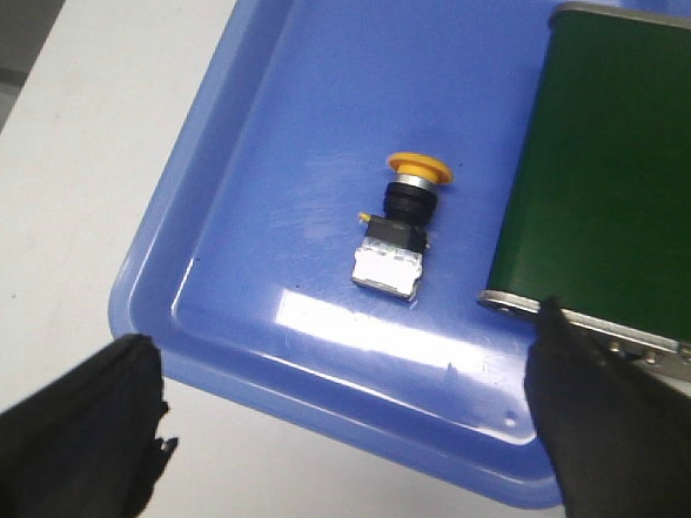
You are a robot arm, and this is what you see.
- What's the as-the-crow-flies distance from point (496, 103) to point (554, 466)? [mm]
- Around 283 millimeters
- Estimate depth: point (679, 283). [mm]
- Around 250 millimeters
- Estimate the distance that separates point (443, 236) and point (679, 283). [mm]
- Around 125 millimeters
- Please verify whether the lens is less than 190 millimeters from point (554, 466). (Y/N)
- Y
- How far into the scene is point (381, 202), counting from the camera? [mm]
- Around 348 millimeters
- Which is farther away in this picture, point (629, 195) or point (496, 103)?
- Point (496, 103)
- distance camera point (443, 236)
[mm]
- Around 337 millimeters
